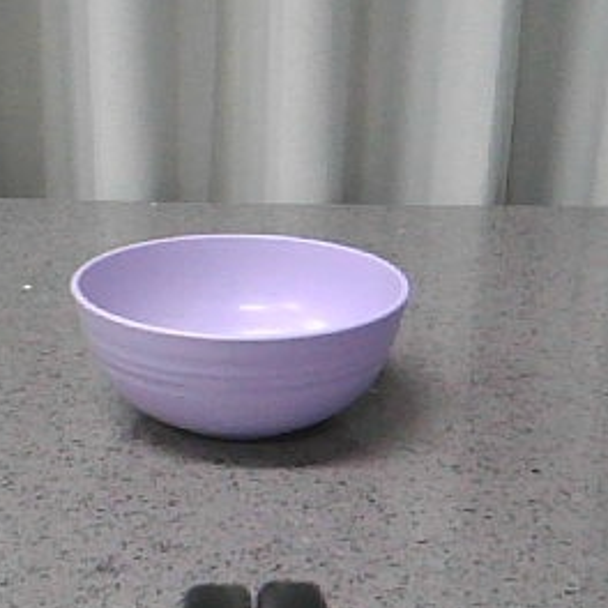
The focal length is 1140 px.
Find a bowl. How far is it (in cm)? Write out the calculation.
Position in the image: (282, 360)
Edge pixels: (86, 337), (392, 337)
Size in the image = 392 − 86 = 306 px
Real size ≈ 11.3 cm
Distance = focal length × real size ÷ size in the image = 1140 × 11.3 ÷ 306 = 42.1 cm
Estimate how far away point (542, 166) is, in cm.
84.8
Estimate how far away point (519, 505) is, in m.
0.403
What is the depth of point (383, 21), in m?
0.798
